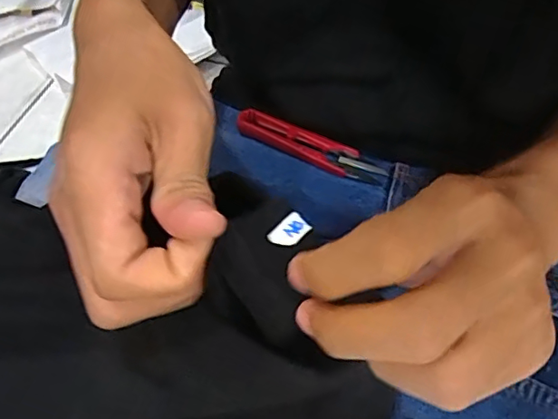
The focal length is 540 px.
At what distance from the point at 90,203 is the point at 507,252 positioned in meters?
0.145

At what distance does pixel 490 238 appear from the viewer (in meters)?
0.172

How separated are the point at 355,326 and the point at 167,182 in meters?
0.091

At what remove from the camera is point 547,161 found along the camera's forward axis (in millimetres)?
252

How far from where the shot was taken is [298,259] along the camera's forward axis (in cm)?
19.1

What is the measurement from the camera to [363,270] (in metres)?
0.164

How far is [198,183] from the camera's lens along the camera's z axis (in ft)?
0.689

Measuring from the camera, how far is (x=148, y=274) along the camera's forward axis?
0.198m

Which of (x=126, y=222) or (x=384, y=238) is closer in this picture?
(x=384, y=238)

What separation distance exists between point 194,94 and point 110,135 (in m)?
0.040

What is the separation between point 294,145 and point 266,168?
0.095 feet

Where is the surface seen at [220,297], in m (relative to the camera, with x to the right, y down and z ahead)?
(-0.023, 0.036, 0.223)

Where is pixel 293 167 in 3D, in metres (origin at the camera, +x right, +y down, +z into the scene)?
(0.010, -0.027, 0.336)

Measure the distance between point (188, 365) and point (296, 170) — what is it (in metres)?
0.146

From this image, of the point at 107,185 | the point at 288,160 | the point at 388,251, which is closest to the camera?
the point at 388,251

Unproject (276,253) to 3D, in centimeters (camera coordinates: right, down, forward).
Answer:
(0.0, 1.6, 20.6)

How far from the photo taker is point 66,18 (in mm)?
683

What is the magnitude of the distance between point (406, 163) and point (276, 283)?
0.569 feet

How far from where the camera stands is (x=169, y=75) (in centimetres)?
22.5

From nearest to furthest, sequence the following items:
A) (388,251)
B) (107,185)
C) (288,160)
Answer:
(388,251), (107,185), (288,160)

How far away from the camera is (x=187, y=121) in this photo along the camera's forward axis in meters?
0.219

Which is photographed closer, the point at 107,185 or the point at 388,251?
the point at 388,251
